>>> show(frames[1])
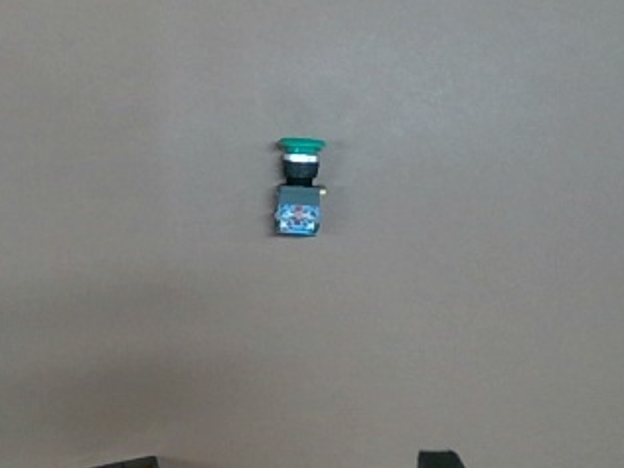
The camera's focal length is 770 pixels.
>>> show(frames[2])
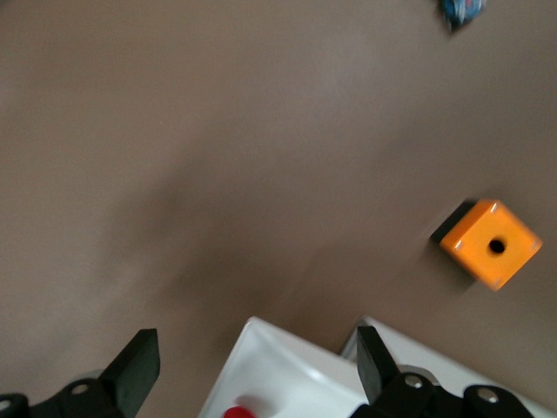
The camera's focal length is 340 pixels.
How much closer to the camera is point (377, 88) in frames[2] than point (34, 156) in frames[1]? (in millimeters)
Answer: 191 mm
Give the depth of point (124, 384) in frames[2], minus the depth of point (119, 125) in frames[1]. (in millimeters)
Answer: -512 mm
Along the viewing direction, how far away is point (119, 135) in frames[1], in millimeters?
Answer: around 628 mm
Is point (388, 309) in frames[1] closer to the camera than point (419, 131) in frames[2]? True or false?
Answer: false
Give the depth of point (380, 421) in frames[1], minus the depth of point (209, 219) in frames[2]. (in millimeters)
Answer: 213 mm
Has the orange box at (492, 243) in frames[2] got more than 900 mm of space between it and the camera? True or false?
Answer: false
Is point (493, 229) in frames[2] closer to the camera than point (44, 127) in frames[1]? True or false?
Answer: true
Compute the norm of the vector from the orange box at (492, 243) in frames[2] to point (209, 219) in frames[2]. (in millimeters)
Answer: around 354 mm
